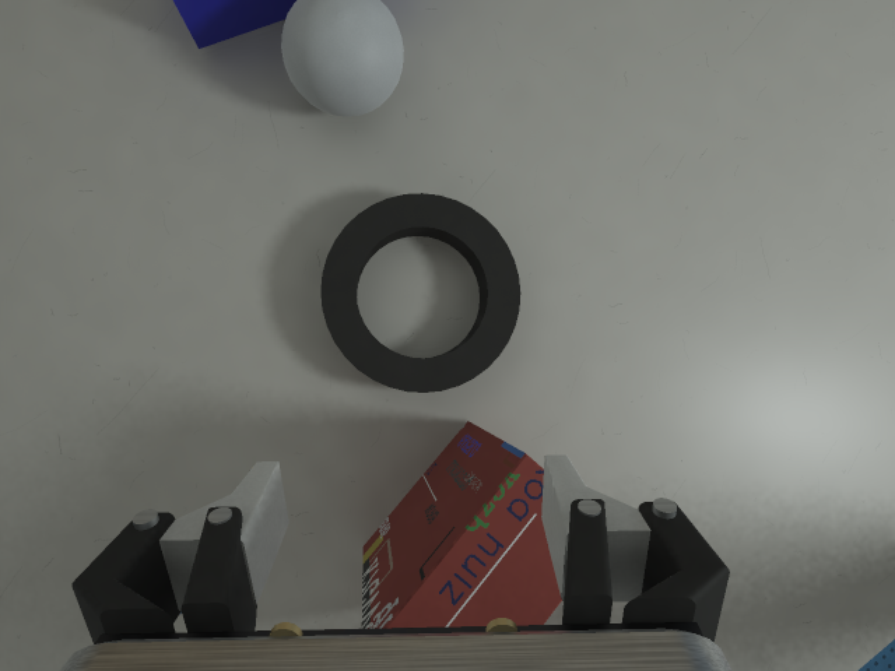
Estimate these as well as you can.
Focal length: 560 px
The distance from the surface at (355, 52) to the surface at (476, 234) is 11.4cm.
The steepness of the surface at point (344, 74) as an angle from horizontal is 49 deg.
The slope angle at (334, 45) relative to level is 24 deg.
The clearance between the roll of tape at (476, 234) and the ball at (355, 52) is 4.9cm.
